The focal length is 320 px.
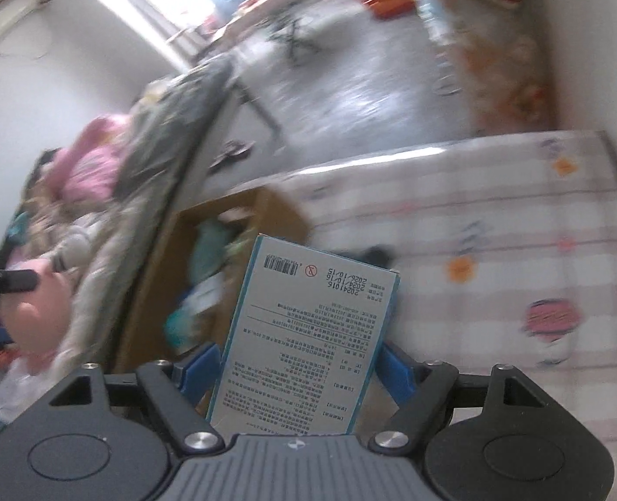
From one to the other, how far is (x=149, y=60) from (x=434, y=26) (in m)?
2.928

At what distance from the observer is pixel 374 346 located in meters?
0.115

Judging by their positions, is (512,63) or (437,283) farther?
(512,63)

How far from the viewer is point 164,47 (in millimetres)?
2494

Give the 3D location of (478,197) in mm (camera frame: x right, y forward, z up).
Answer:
(230, 397, 74)

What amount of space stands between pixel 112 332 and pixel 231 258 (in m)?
0.548

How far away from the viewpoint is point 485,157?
41.4 centimetres

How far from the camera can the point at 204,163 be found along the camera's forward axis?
4.092 feet

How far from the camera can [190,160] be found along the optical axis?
117.0cm

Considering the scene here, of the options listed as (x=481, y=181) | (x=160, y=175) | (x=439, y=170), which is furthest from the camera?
(x=160, y=175)

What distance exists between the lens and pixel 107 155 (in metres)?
1.106

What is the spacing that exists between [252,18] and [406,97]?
162.1 centimetres

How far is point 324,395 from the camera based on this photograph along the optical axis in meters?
0.115

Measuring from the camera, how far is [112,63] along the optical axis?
98.34 inches

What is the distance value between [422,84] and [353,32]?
3.231 ft

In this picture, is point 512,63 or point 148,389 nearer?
point 148,389

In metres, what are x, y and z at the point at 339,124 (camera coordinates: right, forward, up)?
(0.140, 1.370, 0.559)

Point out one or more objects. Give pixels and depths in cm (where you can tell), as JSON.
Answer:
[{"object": "checked cloth", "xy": [495, 242], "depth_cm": 35.9}, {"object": "plush toy", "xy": [38, 307]}, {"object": "cardboard box", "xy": [221, 250], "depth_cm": 63.3}]
